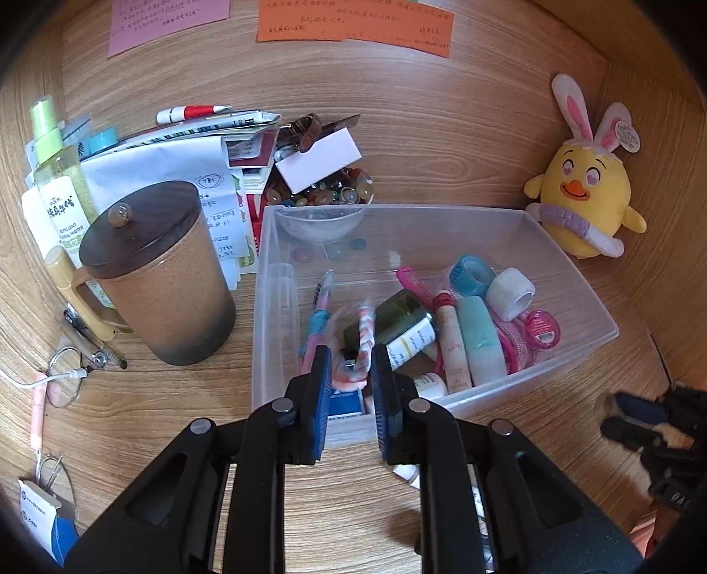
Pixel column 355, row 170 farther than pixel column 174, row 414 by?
12.7 centimetres
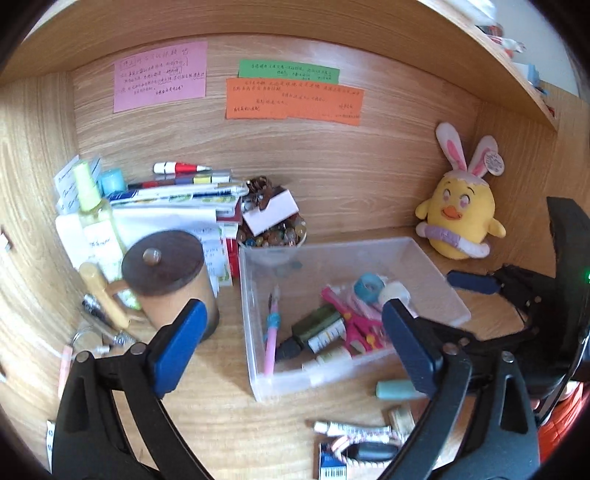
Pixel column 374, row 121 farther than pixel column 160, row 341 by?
25.3 centimetres
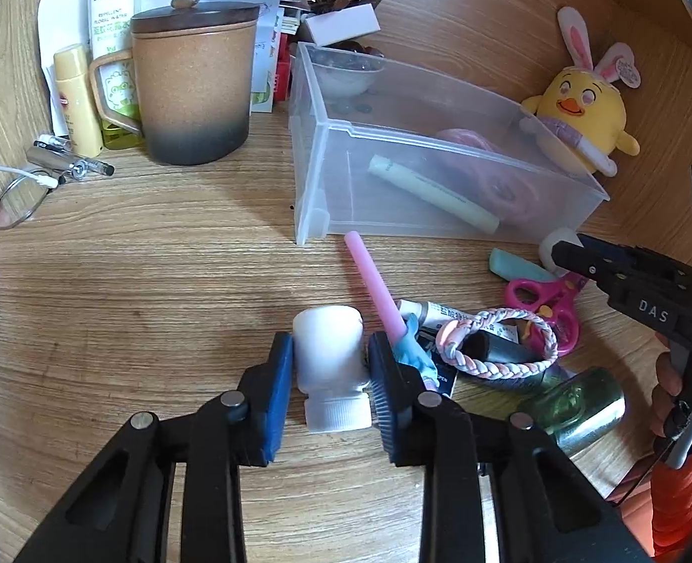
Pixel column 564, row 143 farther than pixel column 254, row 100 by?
6.8 centimetres
